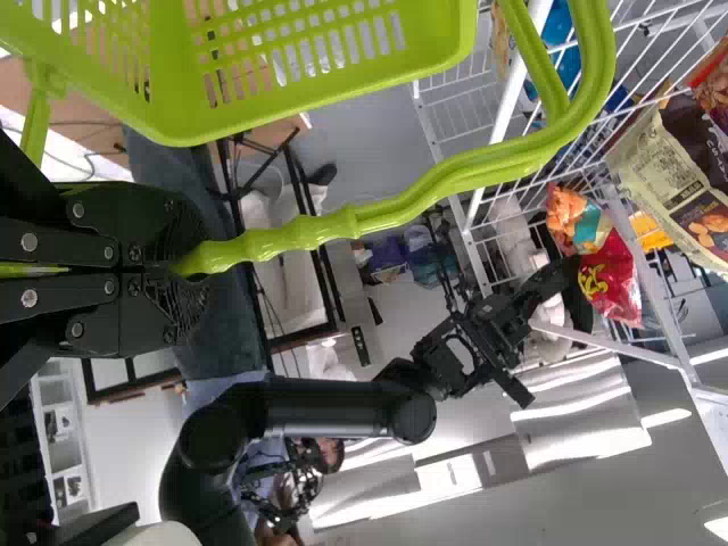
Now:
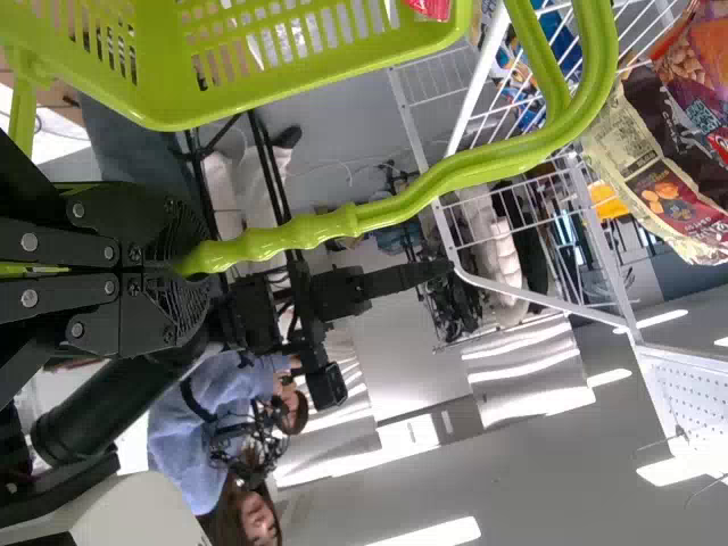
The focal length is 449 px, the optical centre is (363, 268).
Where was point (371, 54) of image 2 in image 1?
moved
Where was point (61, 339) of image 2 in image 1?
on the gripper
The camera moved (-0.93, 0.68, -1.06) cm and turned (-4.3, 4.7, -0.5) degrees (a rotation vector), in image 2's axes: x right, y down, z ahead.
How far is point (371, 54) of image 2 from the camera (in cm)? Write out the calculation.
In image 1: it moved, so can't triangulate
Estimated depth ≈ 31.8 cm
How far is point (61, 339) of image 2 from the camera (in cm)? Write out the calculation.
In image 1: it moves with the camera, so can't triangulate
Estimated depth ≈ 12.4 cm
